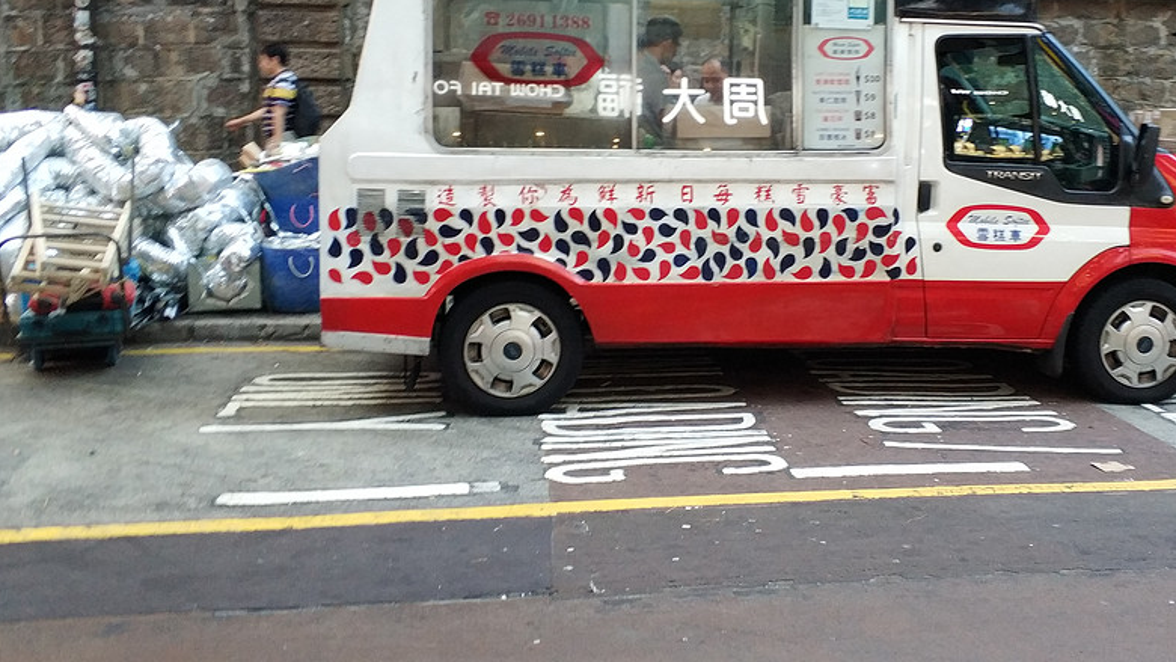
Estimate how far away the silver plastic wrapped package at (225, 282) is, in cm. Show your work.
Edges: (201, 282), (248, 282)
Real size: about 29.8 cm
Apparent size = 248 - 201 = 47 px
Focal length: about 1230 px
Depth = focal length * real size / apparent size = 1230 * 29.8 / 47 = 779.9 cm
